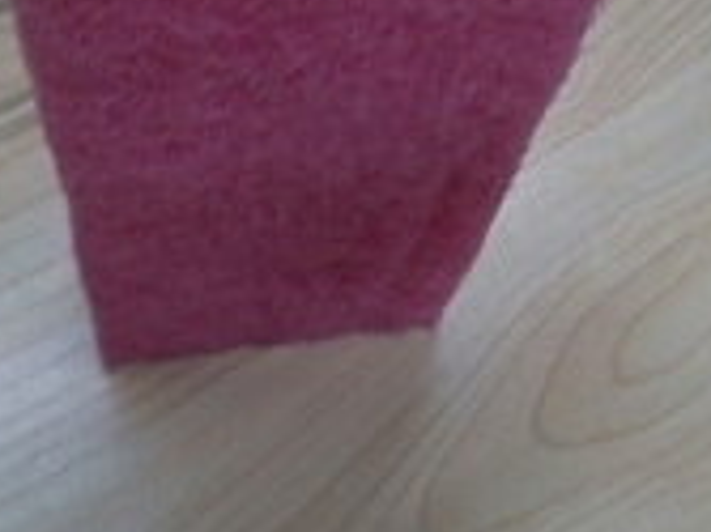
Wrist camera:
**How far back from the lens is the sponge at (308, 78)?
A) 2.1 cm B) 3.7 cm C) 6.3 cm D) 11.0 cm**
D) 11.0 cm

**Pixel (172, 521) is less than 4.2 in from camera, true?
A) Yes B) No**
B) No

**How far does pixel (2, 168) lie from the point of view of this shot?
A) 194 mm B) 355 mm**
A) 194 mm

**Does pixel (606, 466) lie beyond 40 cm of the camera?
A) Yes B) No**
B) No

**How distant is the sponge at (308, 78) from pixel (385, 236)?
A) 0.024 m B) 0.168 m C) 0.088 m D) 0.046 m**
D) 0.046 m

